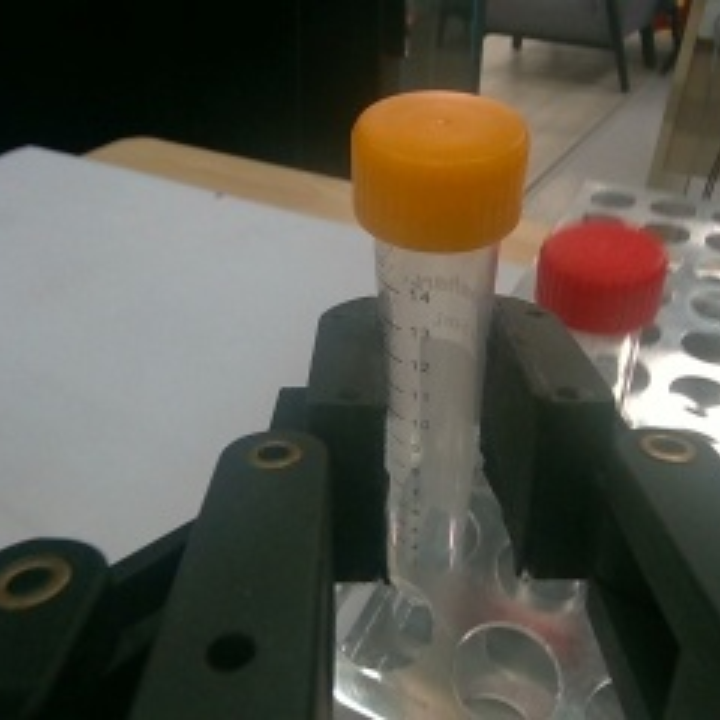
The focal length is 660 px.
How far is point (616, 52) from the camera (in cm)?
304.8
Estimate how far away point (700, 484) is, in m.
0.068
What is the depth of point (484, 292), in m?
0.077
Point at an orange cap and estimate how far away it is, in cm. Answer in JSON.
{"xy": [436, 142], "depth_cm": 6.4}
